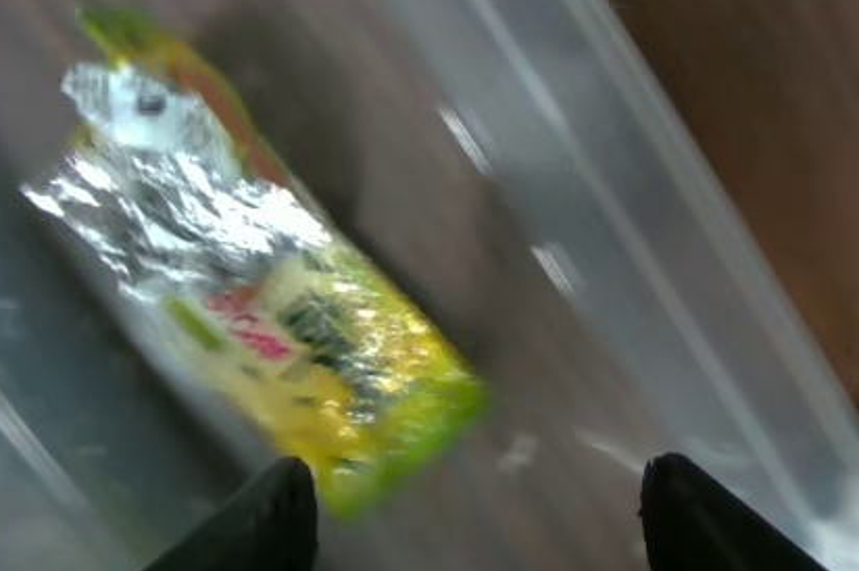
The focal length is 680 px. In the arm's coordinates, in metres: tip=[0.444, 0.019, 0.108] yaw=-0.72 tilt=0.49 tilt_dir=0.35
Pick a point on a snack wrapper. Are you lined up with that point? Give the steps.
Snack wrapper: at (305, 340)
Going straight down, the gripper lands at: (393, 367)
Gap right in the picture ≈ -0.023 m
Gap up in the picture ≈ 0.008 m
Picture right, in the arm's axes = (cos(yaw), sin(yaw)) = (cos(-0.72), sin(-0.72)) = (0.752, -0.659)
Picture up, in the arm's axes = (-sin(yaw), cos(yaw)) = (0.659, 0.752)
Move = gap right × picture right + gap up × picture up = -0.023 × (0.752, -0.659) + 0.008 × (0.659, 0.752) = (-0.012, 0.021) m
Goal = tip + move = (0.444, 0.019) + (-0.012, 0.021) = (0.432, 0.040) m
Length of the move = √((-0.012)² + 0.021²) = 0.024 m
Lined up (within 0.02 m)? 0.024 ≥ 0.02, so no
